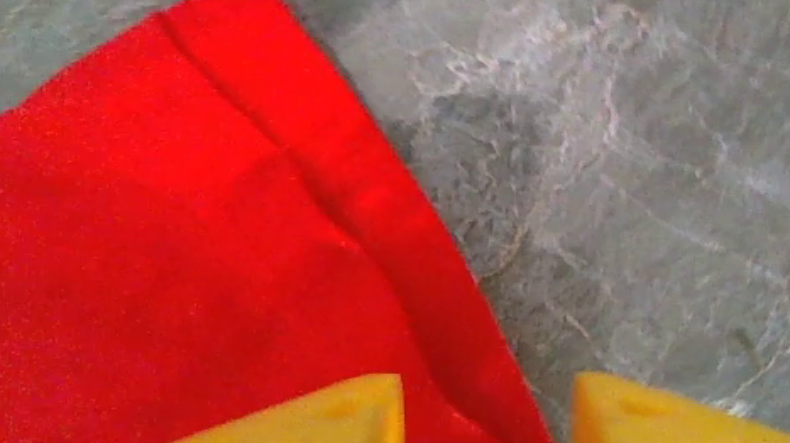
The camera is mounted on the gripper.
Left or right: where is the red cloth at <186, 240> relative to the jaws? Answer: left
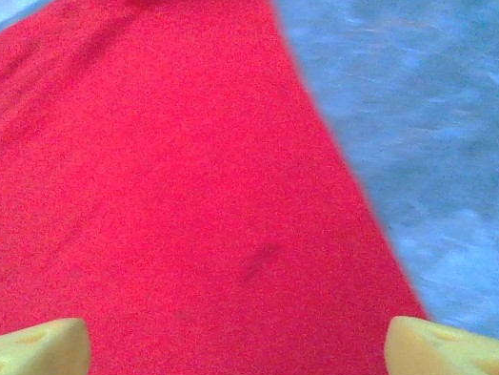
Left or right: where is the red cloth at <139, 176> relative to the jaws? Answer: left
